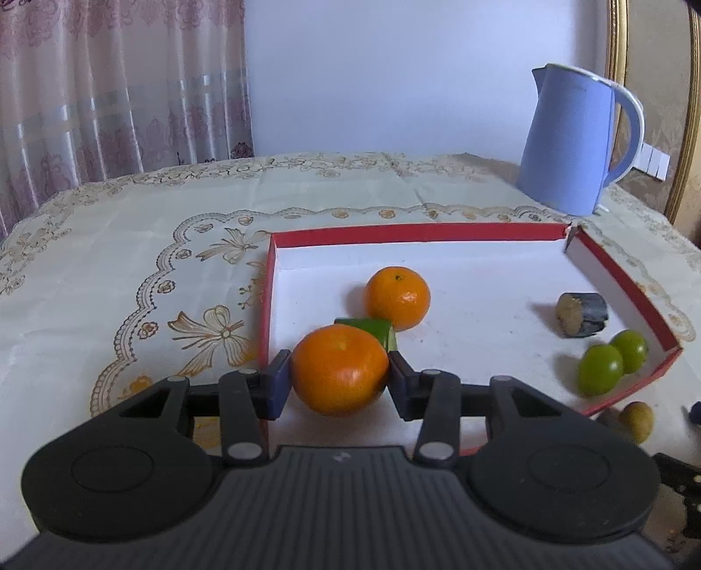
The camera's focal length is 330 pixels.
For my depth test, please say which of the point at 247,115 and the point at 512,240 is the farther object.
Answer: point at 247,115
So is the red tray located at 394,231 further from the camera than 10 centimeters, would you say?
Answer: Yes
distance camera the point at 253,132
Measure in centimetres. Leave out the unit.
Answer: 116.4
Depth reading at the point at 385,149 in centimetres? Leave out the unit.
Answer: 107.3
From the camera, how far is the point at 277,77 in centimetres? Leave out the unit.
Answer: 100.9
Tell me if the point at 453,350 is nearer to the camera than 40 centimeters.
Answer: Yes
